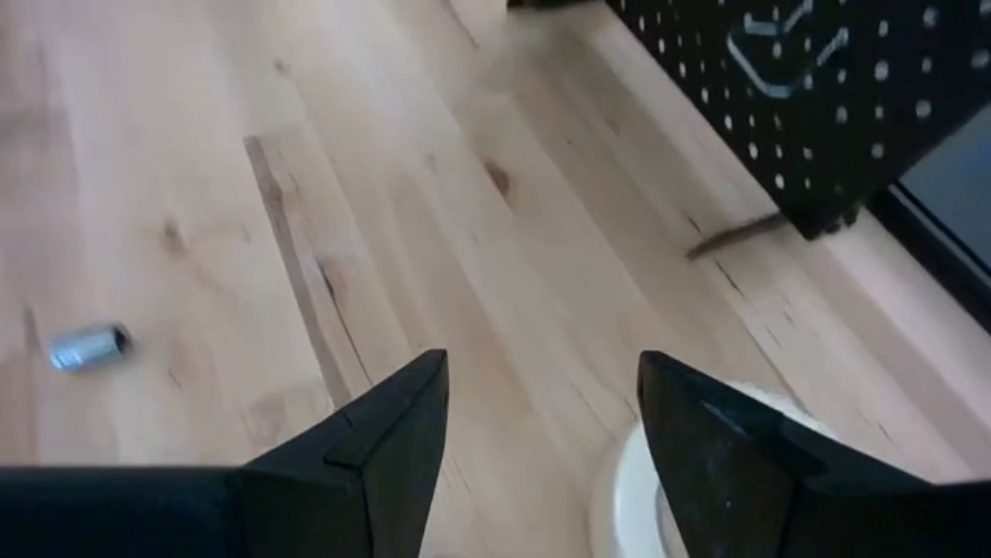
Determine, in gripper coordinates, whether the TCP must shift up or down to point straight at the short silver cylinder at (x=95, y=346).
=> down
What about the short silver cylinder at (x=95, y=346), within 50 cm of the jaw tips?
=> yes
